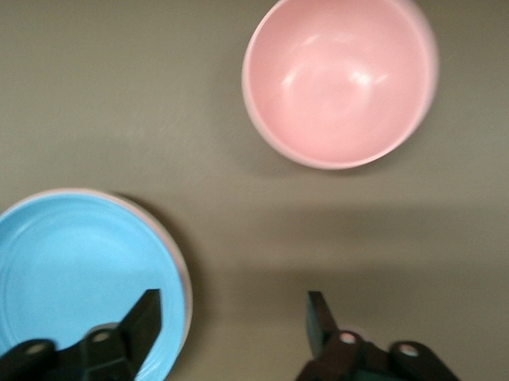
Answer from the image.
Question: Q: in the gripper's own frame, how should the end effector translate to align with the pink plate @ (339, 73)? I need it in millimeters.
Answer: 81 mm to the right, 147 mm up

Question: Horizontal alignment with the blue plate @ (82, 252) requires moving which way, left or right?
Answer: left

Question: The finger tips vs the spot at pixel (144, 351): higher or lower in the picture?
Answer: higher

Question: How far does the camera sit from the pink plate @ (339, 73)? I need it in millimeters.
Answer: 255 mm

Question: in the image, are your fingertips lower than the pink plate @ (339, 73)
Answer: yes

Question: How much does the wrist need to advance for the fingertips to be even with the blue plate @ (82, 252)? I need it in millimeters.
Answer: 117 mm

